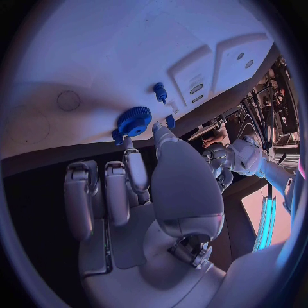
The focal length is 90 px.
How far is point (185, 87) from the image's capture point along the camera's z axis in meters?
0.10

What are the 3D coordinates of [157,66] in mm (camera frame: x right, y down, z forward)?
(6, -71, 70)

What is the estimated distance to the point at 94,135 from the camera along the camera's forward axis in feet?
0.43

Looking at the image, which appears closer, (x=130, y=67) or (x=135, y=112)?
(x=130, y=67)

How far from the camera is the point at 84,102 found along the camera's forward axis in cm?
6.8

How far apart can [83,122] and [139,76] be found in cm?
8.6

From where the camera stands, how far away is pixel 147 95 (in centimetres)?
10.8

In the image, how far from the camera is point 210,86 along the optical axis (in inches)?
4.82

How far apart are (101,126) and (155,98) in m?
0.09

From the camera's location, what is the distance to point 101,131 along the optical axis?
0.14 metres

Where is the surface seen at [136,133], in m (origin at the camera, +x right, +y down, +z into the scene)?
(-0.027, -0.029, 0.153)

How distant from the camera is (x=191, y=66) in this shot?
7.1cm

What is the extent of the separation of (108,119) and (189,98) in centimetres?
13.9

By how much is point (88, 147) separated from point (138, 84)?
0.18 metres

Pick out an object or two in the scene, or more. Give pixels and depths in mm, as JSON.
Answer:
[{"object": "gear", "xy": [135, 119], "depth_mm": 125}]

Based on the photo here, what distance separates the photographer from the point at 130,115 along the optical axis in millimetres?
118

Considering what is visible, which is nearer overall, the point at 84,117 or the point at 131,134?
the point at 84,117

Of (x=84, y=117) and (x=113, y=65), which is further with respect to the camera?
(x=84, y=117)
